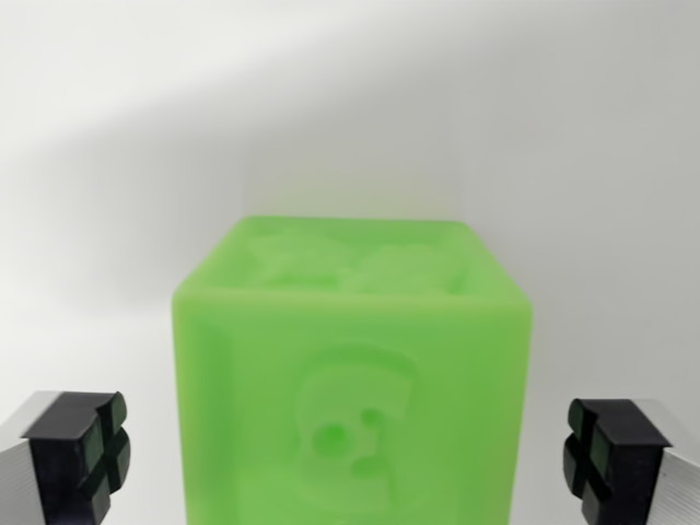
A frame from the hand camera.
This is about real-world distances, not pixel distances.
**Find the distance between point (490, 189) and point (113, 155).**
about 3.4 inches

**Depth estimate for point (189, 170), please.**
about 5.0 inches

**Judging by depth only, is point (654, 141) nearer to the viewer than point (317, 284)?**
no

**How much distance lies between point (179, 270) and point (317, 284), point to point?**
about 2.3 inches

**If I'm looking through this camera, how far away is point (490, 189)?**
about 5.1 inches

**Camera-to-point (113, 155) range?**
about 5.0 inches

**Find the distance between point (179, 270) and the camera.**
about 5.3 inches

